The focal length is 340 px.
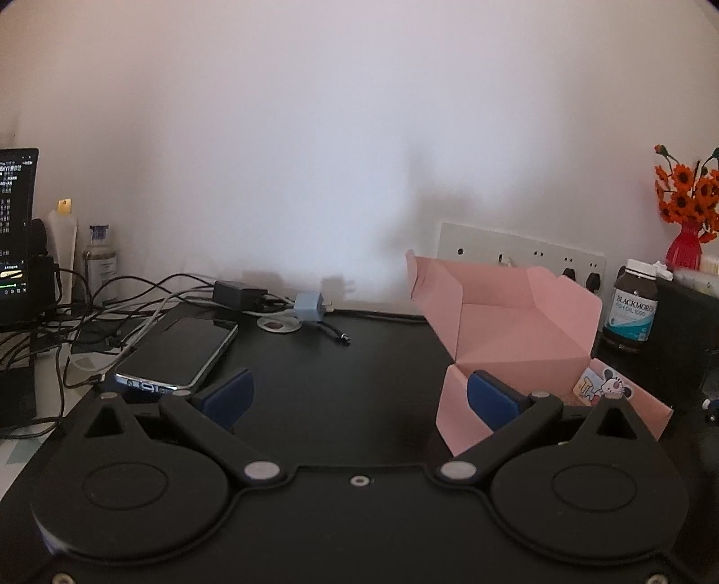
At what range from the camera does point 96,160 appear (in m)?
0.41

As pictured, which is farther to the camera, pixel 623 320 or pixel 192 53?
pixel 623 320

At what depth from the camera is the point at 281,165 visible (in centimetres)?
47.8

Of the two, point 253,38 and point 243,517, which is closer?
point 243,517

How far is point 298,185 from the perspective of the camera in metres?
0.49

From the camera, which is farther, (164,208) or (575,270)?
(575,270)

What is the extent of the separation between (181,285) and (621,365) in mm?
723

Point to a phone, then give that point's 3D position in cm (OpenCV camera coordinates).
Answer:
[180, 353], at (-16.7, 5.5, 27.7)

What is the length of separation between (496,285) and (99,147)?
66.0 cm

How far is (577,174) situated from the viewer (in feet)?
1.79

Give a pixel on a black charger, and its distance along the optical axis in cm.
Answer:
(238,294), 42.0 cm

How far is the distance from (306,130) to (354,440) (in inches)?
17.16

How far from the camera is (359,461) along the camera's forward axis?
0.689ft

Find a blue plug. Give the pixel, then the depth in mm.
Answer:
[308,308], 417 mm

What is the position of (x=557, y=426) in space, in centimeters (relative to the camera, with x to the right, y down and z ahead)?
(5.7, 3.8, 7.9)

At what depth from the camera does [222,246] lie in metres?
0.49

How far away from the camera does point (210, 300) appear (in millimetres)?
458

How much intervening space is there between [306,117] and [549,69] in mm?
491

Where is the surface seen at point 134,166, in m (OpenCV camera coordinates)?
(-0.374, -0.210, 0.434)

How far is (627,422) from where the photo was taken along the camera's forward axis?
6.6 centimetres
